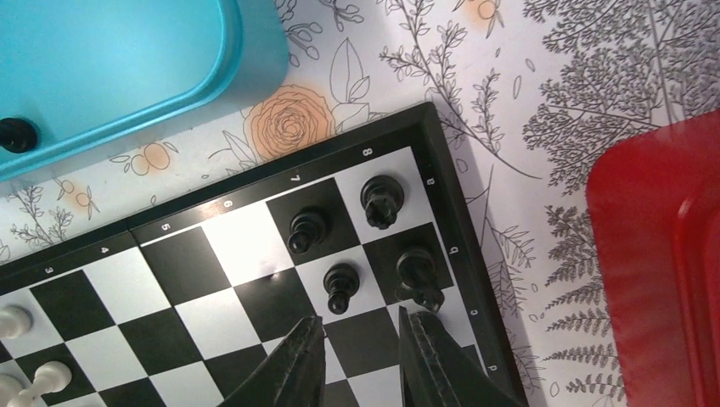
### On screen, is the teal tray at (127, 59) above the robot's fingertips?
Yes.

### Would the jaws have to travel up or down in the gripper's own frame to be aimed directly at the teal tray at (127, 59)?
Up.

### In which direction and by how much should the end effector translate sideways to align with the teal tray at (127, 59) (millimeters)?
Left: 105 millimeters.

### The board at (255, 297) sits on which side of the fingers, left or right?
Left.

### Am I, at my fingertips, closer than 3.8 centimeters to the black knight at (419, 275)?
No.

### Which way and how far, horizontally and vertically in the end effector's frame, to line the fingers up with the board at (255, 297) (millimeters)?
Left: 53 millimeters; down: 38 millimeters.

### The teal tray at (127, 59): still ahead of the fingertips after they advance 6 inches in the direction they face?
No.

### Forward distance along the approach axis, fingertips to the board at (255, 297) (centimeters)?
6.0 centimeters.

